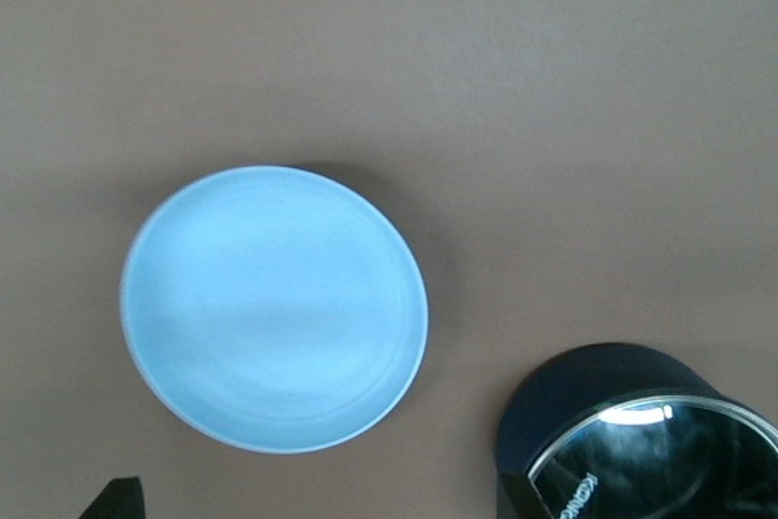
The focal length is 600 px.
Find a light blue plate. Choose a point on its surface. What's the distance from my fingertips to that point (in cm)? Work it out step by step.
Where the fingertips would meet: pixel (321, 485), depth ~ 16.4 cm
Light blue plate: pixel (275, 311), depth ~ 41.5 cm
Forward = object depth - fingertip depth = 41.5 - 16.4 = 25.1 cm
Right of the fingertips ~ -4.8 cm
Down from the fingertips ~ -3.0 cm
Straight-line distance = sqrt(forward**2 + right**2 + down**2) = sqrt(25.1**2 + (-4.8)**2 + (-3.0)**2) = 25.7 cm
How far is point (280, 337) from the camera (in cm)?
42.0
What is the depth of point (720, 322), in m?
0.41
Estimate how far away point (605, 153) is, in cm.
38.0
